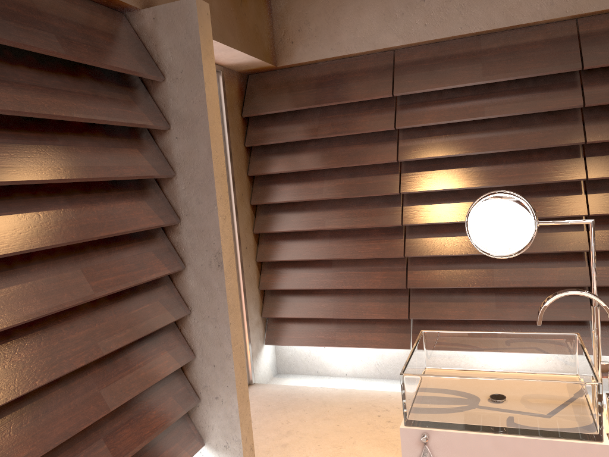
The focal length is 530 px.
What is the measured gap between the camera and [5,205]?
57.9 inches

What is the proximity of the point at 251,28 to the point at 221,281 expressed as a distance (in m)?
1.64

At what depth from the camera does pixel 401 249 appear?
3.16 m

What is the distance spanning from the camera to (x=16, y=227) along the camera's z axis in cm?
146

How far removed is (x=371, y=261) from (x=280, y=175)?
0.81m

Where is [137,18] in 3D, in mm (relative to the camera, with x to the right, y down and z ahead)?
(-667, -841, 2110)

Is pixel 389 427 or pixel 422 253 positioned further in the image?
pixel 422 253

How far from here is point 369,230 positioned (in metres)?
3.28

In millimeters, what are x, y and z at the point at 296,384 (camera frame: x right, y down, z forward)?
(-53, 1033, 3504)

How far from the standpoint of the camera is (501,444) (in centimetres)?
114

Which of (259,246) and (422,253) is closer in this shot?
(422,253)

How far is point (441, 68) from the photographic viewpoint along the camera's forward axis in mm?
3003

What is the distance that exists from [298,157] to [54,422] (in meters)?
2.18

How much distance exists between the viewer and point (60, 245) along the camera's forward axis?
61.7 inches

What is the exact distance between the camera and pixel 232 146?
327 centimetres

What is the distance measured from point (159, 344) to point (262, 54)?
1885 mm

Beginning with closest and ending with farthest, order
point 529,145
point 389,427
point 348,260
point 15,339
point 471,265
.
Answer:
1. point 15,339
2. point 389,427
3. point 529,145
4. point 471,265
5. point 348,260

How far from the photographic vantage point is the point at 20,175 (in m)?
1.45

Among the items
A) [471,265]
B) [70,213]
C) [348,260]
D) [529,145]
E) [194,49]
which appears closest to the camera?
[70,213]

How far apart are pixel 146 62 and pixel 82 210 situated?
0.68m

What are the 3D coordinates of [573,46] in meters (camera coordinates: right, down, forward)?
(1.41, -0.96, 2.77)

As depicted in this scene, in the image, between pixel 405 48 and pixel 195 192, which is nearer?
pixel 195 192

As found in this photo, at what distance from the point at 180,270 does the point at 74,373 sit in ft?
1.94
